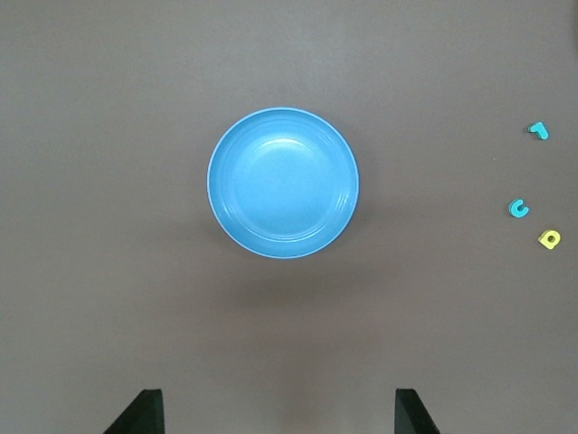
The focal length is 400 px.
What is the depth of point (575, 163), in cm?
53.6
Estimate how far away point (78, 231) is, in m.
0.55
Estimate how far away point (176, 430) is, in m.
0.66
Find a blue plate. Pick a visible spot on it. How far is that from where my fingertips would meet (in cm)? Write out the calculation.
Where the fingertips would meet: at (280, 397), depth ≈ 16.4 cm
Blue plate: at (282, 177), depth ≈ 52.7 cm
Ahead = object depth - fingertip depth = 52.7 - 16.4 = 36.3 cm
Right of the fingertips ≈ -1.9 cm
Down from the fingertips ≈ -15.7 cm
Straight-line distance = √(ahead² + right² + down²) = √(36.3² + (-1.9)² + (-15.7)²) = 39.6 cm
